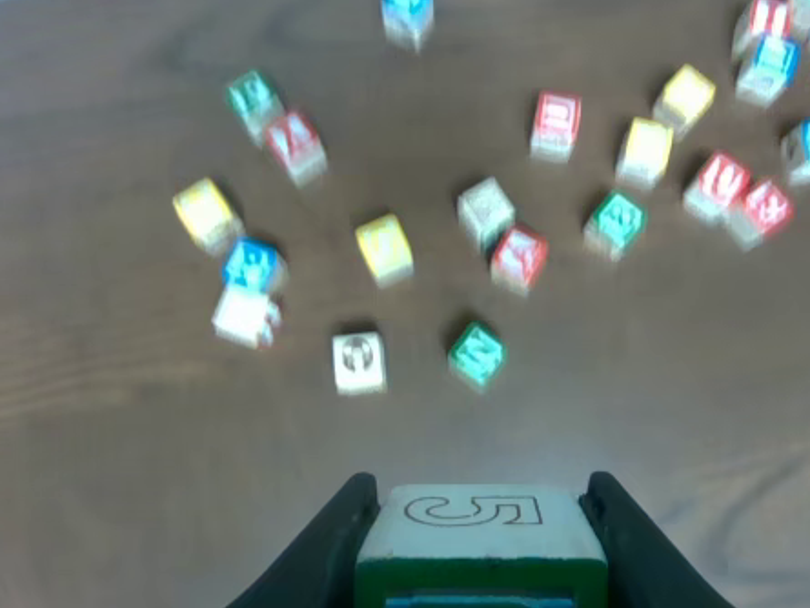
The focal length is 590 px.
In terms of depth, which comes first from the camera: the green cube located at <479, 352> or the green-edged block located at <479, 554>?
=> The green-edged block.
The yellow cube located at <383, 243> — how wide is it in reality (centimeters)?
=> Approximately 3.1 cm.
Give an estimate of the overall length of the yellow cube located at <383, 243>. I need it in centimeters.
=> Approximately 4.5 cm.
What width must the gripper clear to close on the green cube located at <479, 352> (centimeters)?
=> Approximately 3.3 cm.
